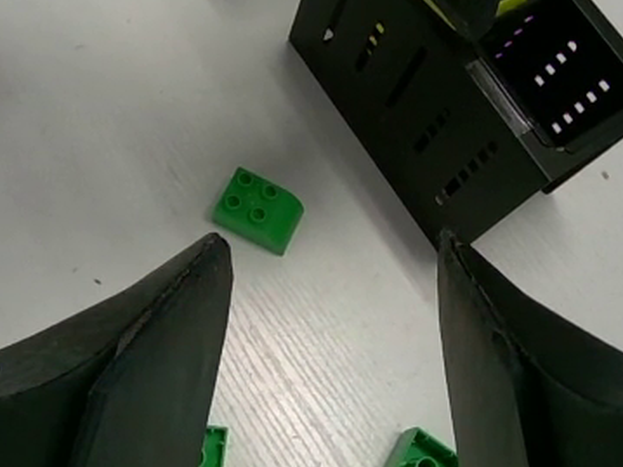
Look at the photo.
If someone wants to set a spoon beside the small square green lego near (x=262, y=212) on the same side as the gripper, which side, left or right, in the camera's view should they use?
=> right
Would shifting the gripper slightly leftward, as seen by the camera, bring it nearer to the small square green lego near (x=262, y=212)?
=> yes
